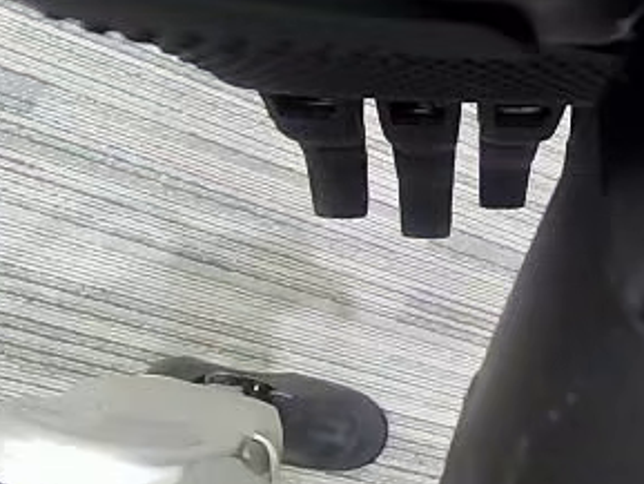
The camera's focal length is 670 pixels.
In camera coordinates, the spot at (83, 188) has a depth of 54.3 cm.
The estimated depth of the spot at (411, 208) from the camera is 17.4 cm.
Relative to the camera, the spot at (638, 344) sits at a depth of 5.6 cm.
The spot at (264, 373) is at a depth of 54.0 cm.
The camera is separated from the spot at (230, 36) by 6.6 cm.
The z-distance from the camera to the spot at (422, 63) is 7.0 cm.
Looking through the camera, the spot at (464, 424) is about 8.4 cm away.
